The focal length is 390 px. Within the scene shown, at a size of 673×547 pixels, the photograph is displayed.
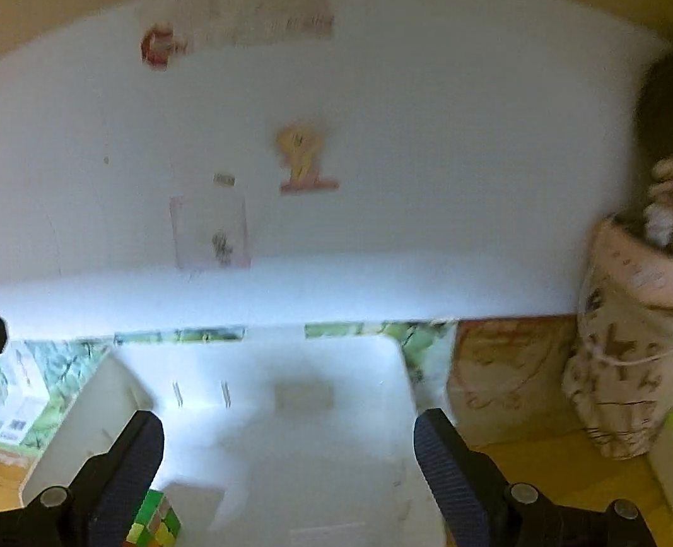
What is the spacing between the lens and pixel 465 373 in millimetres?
416

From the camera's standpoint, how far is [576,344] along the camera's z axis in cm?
39.3

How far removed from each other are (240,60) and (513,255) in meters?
0.309

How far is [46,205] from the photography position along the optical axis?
32.2 cm

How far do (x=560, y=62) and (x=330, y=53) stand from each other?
0.220 m

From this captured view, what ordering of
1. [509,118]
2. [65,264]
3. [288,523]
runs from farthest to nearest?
[65,264] > [509,118] > [288,523]

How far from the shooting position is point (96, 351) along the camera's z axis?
15.24 inches

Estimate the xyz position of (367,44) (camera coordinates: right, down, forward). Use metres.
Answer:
(0.031, -0.193, 0.287)

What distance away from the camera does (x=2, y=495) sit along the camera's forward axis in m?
0.248

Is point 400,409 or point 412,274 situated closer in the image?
point 400,409

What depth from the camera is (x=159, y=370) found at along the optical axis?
1.292ft

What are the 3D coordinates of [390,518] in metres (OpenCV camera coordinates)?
(0.051, 0.202, 0.278)

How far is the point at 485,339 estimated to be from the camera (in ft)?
1.310

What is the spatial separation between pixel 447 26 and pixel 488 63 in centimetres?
4.8

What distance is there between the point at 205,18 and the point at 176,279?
25.1cm

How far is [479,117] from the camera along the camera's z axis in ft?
1.024

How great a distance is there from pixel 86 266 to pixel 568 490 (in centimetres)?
54.0

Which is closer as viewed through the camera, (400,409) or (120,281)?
(400,409)

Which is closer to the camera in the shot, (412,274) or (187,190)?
(187,190)

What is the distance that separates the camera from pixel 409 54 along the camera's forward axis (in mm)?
291

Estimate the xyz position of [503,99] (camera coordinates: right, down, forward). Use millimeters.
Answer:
(154, -158, 305)

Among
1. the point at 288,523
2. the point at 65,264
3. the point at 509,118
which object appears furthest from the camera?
the point at 65,264

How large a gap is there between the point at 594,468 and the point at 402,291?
282mm
